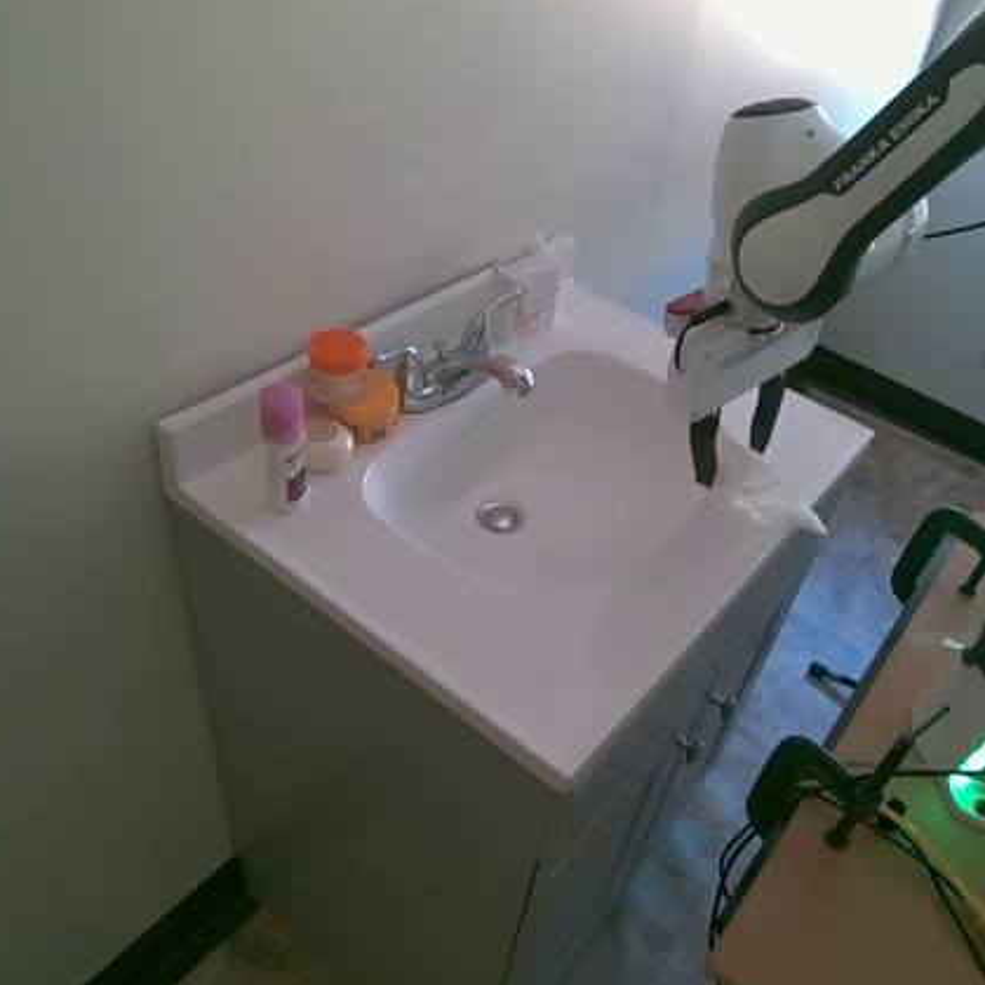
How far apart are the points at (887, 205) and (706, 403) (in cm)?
26.0
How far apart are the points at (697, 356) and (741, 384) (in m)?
0.08
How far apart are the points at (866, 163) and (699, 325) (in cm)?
21.6
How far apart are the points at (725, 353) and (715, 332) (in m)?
0.03
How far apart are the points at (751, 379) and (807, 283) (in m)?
0.21
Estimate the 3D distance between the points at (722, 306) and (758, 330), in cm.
4.3
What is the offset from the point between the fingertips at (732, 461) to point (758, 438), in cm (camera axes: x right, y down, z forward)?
3.0, -2.6, 1.3
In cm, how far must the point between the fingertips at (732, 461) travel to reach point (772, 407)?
6.8
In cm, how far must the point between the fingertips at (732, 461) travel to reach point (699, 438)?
7.7
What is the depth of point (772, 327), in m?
0.84
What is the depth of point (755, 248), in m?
0.68
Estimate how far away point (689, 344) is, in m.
0.81
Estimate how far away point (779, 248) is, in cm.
67.0
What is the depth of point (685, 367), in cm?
82.1
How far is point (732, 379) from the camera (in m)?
0.86
